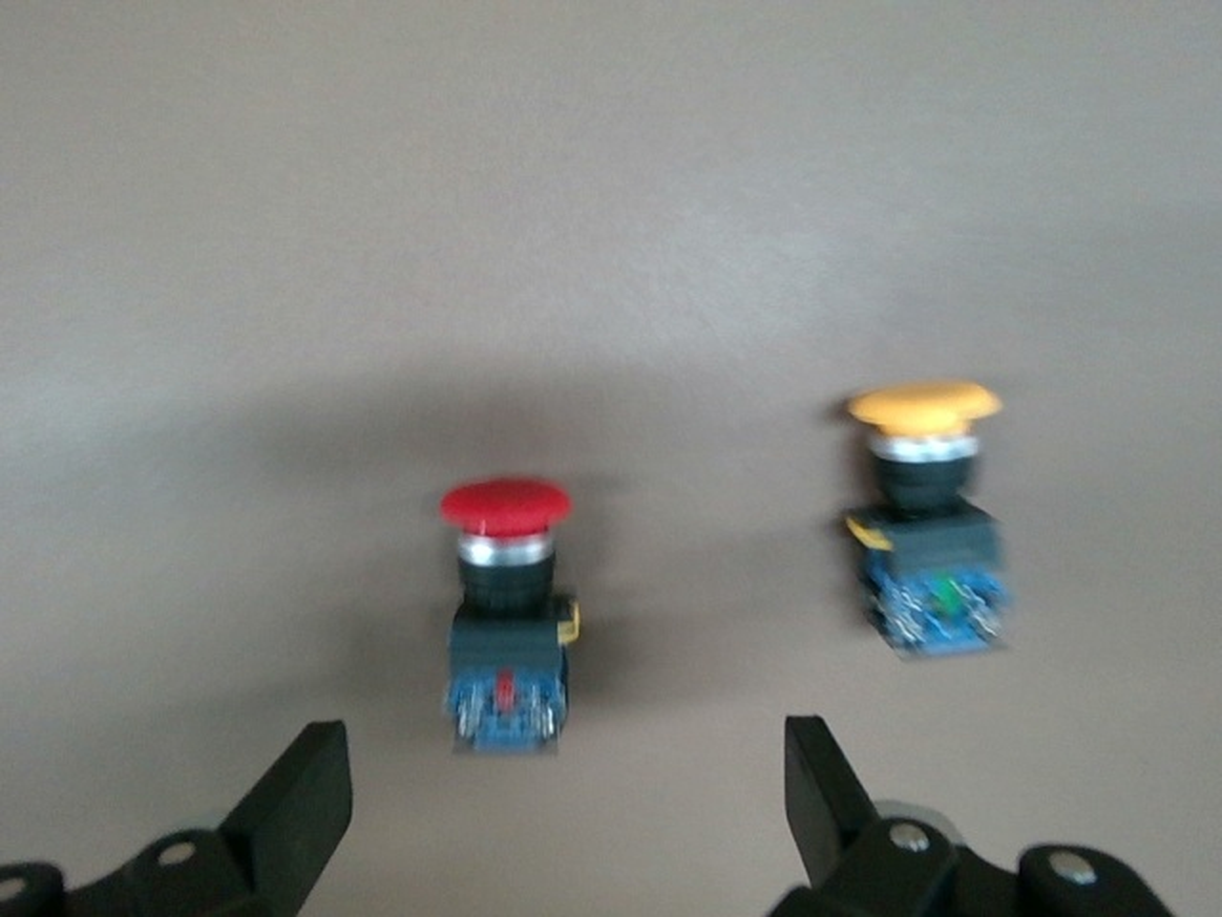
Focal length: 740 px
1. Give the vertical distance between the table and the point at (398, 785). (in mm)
0
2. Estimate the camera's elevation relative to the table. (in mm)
230
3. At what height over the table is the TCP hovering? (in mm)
77
